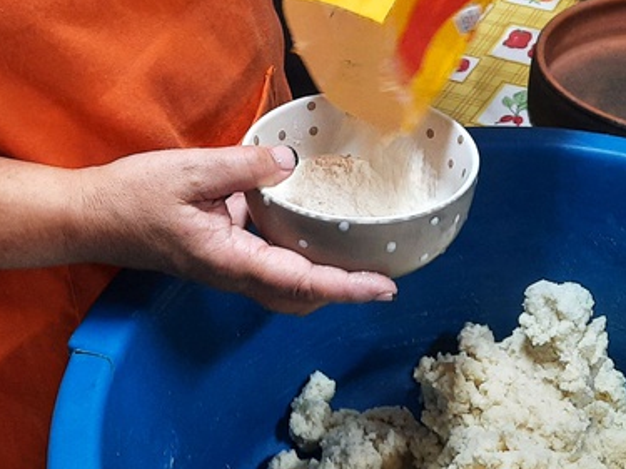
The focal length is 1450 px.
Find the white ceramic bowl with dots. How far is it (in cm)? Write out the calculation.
Pixel: (358, 231)
Edge pixels: (251, 191), (468, 206)
Size in pixels = sqrt((468 - 251)^2 + (206 - 191)^2) = 218 px
Actual size ≈ 13.7 cm
Distance = focal length * actual size / size in pixels = 1450 * 13.7 / 218 = 91.1 cm
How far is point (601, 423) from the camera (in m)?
1.025
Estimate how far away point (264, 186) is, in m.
0.910
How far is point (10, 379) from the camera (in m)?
0.990
